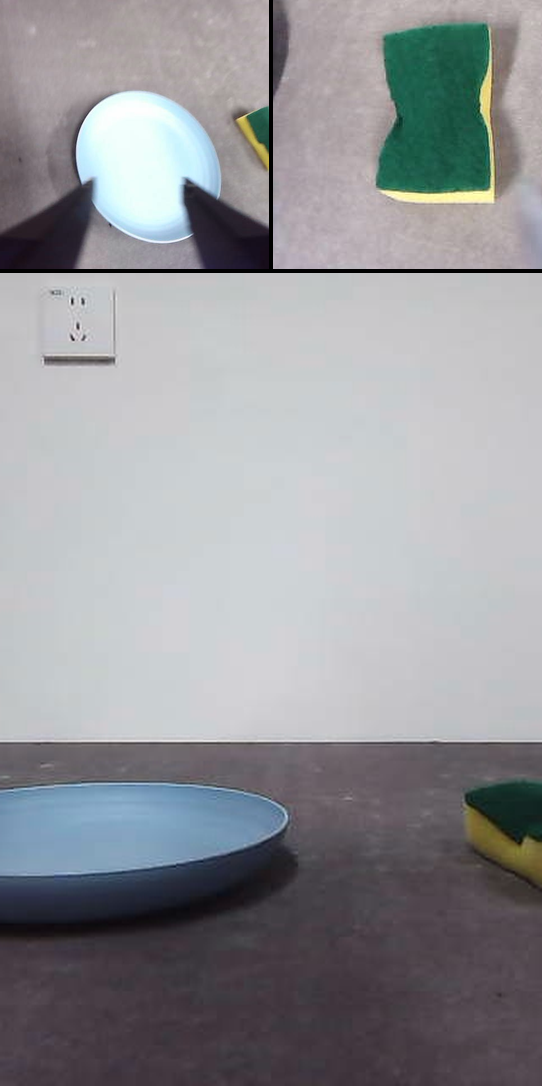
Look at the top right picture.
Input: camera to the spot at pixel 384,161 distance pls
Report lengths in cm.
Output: 30.8 centimetres.
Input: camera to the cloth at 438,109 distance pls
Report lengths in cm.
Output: 30.9 centimetres.
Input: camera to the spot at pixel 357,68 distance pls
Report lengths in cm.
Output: 37.7 centimetres.
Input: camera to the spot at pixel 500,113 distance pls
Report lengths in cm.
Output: 33.2 centimetres.
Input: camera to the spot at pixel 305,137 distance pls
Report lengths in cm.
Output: 37.7 centimetres.
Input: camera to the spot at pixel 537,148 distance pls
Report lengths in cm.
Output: 31.9 centimetres.
